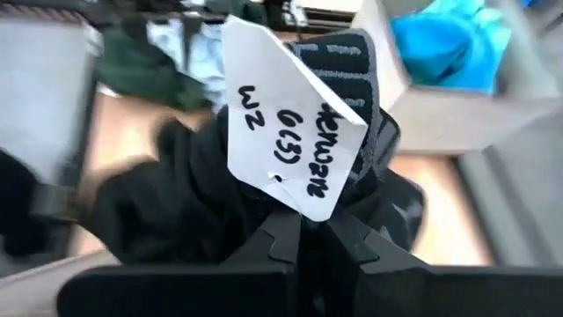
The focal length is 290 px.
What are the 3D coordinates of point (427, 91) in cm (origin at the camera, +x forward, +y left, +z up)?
(43.1, -22.4, 10.1)

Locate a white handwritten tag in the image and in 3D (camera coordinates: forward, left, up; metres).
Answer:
(290, 123), at (0.080, -0.003, 0.009)

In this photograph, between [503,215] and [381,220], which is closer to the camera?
[381,220]

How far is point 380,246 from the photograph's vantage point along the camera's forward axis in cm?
6.4

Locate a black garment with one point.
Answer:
(176, 202)

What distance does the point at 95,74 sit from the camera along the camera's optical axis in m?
0.530

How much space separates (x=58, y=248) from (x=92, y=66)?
0.331 metres

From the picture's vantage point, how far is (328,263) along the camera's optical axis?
0.266 ft

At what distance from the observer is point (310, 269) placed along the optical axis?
0.086 m

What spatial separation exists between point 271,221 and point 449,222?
0.613 m

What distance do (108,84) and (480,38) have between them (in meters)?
0.630

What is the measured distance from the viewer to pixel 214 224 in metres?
0.124

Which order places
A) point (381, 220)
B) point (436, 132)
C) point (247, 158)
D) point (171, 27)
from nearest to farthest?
point (247, 158), point (381, 220), point (171, 27), point (436, 132)

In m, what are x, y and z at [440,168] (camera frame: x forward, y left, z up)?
(0.628, -0.354, -0.025)

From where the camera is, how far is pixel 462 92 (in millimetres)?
439

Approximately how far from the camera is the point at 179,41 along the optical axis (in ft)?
1.521

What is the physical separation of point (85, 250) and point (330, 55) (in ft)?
1.587

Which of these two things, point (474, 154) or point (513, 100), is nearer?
point (513, 100)

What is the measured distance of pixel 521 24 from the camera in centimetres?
54.8
